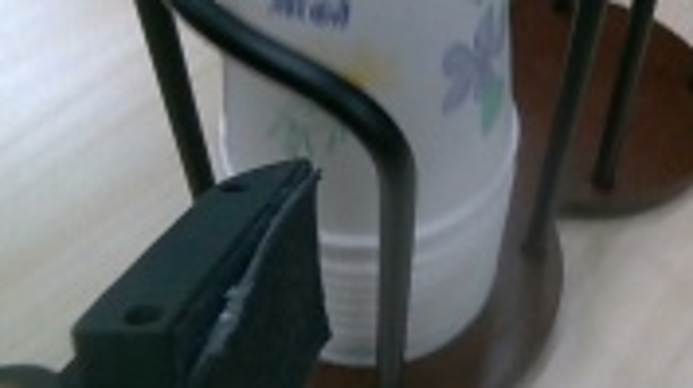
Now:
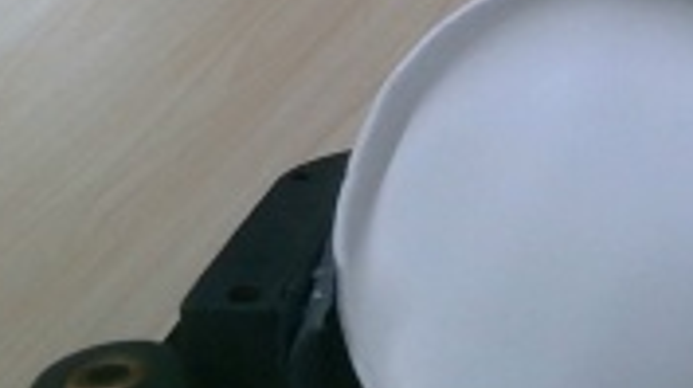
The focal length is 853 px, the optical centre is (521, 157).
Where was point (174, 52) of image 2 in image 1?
out of view
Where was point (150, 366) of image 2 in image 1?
on the gripper
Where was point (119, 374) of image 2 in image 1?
on the gripper
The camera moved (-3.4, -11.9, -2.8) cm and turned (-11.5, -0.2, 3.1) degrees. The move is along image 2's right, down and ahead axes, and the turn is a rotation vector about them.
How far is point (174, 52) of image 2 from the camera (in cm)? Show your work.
In image 1: out of view, so can't triangulate
Depth by eye ~ 36.8 cm
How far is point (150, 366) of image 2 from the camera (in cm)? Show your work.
In image 1: it moves with the camera, so can't triangulate
Depth by eye ~ 6.7 cm
